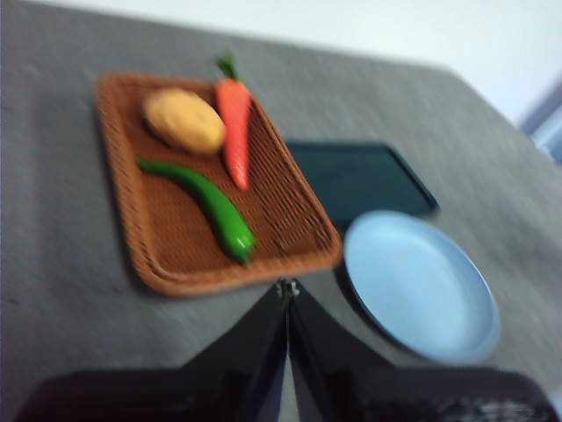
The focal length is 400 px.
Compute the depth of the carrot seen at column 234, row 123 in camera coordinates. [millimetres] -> Roughly 474 millimetres from the viewpoint.
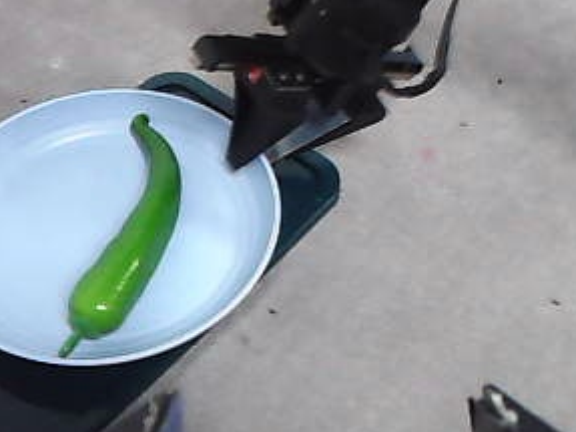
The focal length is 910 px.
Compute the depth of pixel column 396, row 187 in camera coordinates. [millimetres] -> Roughly 586 millimetres from the viewpoint.
